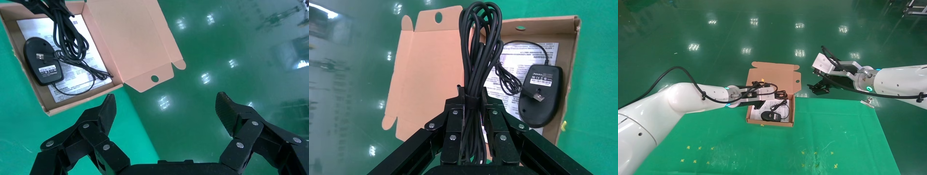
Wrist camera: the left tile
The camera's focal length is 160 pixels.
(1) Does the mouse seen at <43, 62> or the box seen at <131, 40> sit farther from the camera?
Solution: The box.
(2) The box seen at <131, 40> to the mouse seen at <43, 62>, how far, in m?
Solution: 0.219 metres.
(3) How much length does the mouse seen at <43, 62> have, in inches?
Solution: 4.4 inches.
